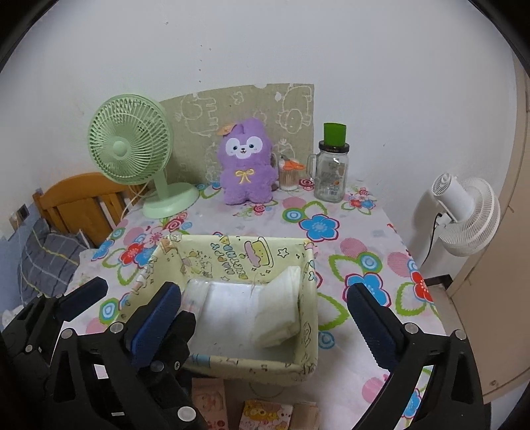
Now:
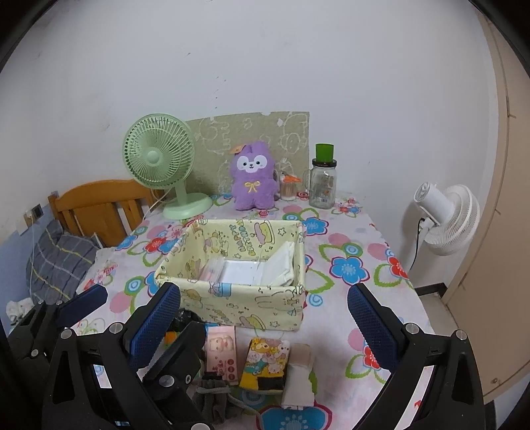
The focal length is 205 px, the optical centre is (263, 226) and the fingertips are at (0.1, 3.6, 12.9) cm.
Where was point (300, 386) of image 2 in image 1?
out of view
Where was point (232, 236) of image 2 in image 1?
[215, 257]
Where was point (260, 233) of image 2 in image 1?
[253, 254]
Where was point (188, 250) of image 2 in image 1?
[157, 280]
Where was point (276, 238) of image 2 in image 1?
[275, 260]
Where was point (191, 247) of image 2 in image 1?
[162, 274]
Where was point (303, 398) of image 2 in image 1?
out of view
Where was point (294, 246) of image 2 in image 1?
[300, 275]
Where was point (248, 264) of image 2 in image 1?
[239, 288]
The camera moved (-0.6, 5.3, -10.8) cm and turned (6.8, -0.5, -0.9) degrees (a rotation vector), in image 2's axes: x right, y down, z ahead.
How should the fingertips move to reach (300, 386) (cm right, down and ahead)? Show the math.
Same point in image 1: out of view, so can't triangulate
Estimated depth ~ 18.3 cm
Right of the camera ~ 4.3 cm
Down from the camera ~ 18.8 cm
From the fingertips = (right, down, depth) - fingertips = (4.3, 18.8, 18.3) - (0.1, 3.6, 12.9) = (4.2, 15.2, 5.4) cm
Is that point where the fingertips would close? no
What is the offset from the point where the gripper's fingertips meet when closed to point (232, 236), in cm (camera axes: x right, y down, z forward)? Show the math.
Same point in image 1: (215, 257)
Lens distortion: small
Corrected for the turn = (215, 257) rotated by (-6.8, 0.5, 0.9) degrees = (215, 282)
Parallax in y = 282 - 236 = 46 px
Pixels from centre = 282 - 226 = 56 px
Depth = (focal length * move down - pixels from centre * move ahead) / parallax = (205 * 5.3 - 56 * (-10.8)) / 46 = (1086.5 - (-604.8)) / 46 = 1691.3 / 46 = 36.8 cm
Right of the camera = (x - centre x) * depth / focal length = (232 - 263) * 36.8 / 205 = -5.6 cm
Down from the camera = (y - centre y) * depth / focal length = (236 - 226) * 36.8 / 205 = 1.8 cm
From the fingertips = (right, down, depth) - fingertips = (-5.6, 1.8, 36.8) - (0.1, 3.6, 12.9) = (-5.7, -1.8, 23.9) cm
Is that point where the fingertips would close? no
